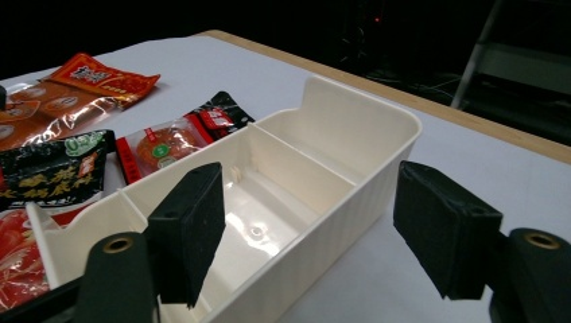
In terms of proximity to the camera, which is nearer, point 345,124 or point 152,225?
point 152,225

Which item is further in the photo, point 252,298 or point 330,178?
point 330,178

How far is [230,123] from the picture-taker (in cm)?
36.3

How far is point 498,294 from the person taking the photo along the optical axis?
0.207 ft

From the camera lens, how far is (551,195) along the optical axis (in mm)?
282

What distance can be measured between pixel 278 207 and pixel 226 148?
7.2 cm

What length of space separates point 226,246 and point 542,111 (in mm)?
2053

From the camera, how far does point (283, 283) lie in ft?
0.504

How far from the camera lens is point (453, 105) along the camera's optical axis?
1.580 metres

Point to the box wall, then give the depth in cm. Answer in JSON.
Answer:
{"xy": [350, 135], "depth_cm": 27.4}

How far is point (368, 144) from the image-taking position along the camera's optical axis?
26.4 centimetres

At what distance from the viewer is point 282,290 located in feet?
0.523

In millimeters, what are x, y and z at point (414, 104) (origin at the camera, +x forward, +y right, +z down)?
(437, 193, -86)

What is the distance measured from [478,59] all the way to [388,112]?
157.3 cm

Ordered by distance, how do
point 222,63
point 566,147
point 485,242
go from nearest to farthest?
point 485,242 < point 566,147 < point 222,63

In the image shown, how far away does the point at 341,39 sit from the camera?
1640 mm

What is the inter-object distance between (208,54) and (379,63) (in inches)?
71.08

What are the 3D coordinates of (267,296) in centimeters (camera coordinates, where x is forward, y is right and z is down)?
(14.5, -0.9, 6.8)
